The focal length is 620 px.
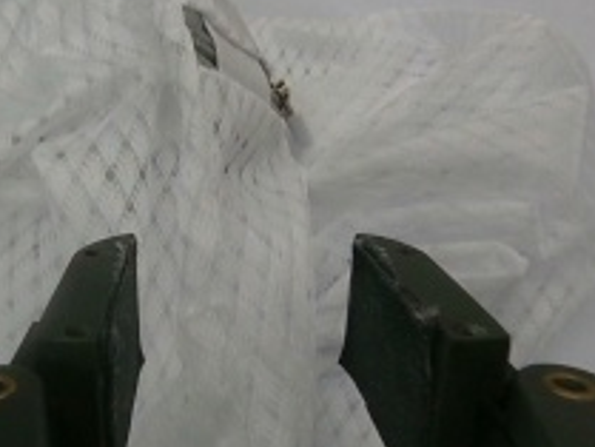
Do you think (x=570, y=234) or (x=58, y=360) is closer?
(x=58, y=360)

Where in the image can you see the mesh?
(234,340)

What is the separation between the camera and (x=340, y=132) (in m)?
0.194

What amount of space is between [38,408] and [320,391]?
0.109 metres

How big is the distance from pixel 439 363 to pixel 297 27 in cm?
17.2

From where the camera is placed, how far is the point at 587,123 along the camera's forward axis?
0.198 metres

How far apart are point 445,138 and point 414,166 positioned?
1.2 cm

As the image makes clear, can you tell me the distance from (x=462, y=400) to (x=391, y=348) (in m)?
0.014

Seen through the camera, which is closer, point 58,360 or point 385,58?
point 58,360

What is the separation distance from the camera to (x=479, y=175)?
18.7 cm

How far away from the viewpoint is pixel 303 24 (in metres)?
0.225

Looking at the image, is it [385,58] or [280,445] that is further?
[385,58]

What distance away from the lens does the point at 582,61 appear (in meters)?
0.207

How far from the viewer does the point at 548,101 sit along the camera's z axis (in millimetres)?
194

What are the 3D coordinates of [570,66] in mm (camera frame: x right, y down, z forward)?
(82, -47, 205)

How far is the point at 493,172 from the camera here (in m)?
0.186

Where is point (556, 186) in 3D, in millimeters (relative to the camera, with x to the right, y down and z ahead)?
(72, -10, 186)

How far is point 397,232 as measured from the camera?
7.28 inches
